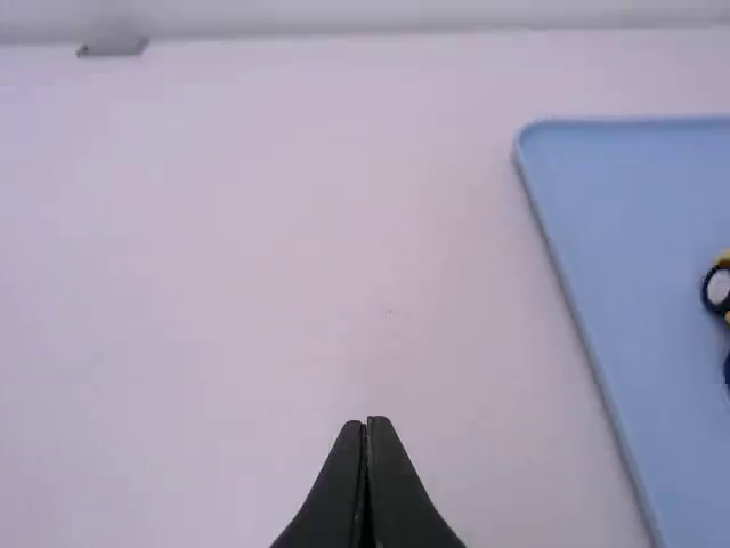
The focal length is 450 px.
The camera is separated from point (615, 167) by 31.9 centimeters.
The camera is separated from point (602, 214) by 28.9 centimeters.
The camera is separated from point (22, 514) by 18.7 centimeters.
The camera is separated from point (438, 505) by 18.8 centimeters.
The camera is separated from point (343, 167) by 32.6 centimeters.
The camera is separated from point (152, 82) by 40.7 centimeters.
